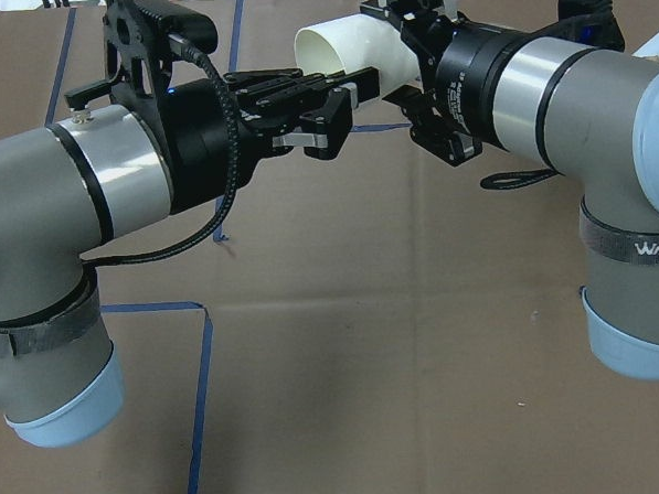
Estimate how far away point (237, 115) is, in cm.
47.9
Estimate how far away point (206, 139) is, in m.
0.468
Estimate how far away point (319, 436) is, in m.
0.825
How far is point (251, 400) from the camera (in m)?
0.842
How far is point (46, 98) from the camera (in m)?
1.039
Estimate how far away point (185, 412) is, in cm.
84.2
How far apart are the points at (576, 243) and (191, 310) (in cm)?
45.6
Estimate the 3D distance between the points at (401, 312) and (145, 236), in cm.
33.3
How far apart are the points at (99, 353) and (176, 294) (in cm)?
42.5
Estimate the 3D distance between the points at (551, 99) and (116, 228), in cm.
26.3
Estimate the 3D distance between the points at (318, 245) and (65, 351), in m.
0.481
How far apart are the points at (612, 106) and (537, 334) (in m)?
0.478
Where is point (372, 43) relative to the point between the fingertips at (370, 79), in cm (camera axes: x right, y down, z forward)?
0.2, -2.5, -0.6
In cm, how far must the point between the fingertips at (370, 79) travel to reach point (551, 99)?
18.6
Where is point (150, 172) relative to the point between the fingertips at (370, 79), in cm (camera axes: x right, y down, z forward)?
-12.3, 9.2, -12.6
